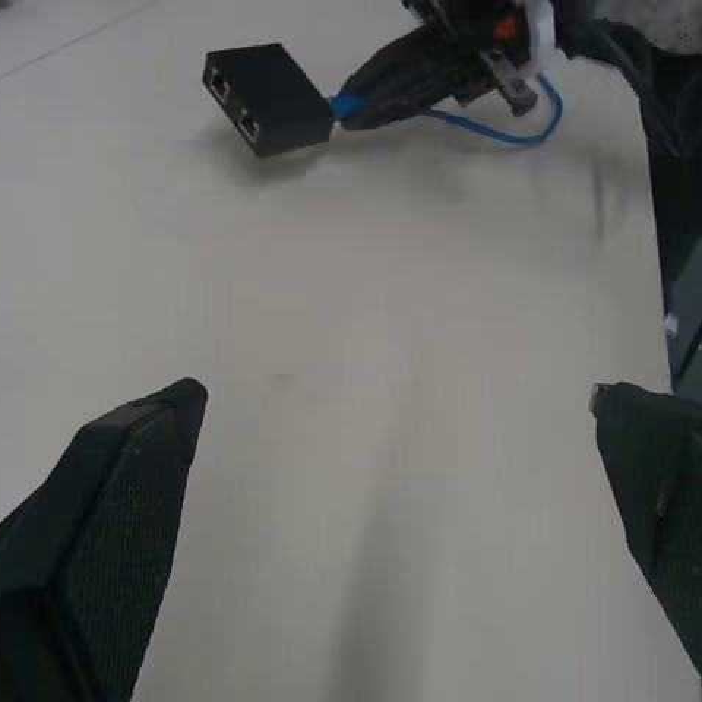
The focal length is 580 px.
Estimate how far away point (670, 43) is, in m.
0.335
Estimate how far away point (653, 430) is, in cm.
8.2
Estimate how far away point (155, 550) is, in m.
0.078
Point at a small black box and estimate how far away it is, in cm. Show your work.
Pixel: (272, 103)
Opposite edges: (233, 50), (304, 145)
Apparent size = √((304 - 233)² + (145 - 50)²) = 119 px
True size ≈ 6.2 cm
Depth = focal length × true size / apparent size = 580 × 6.2 / 119 = 30.2 cm
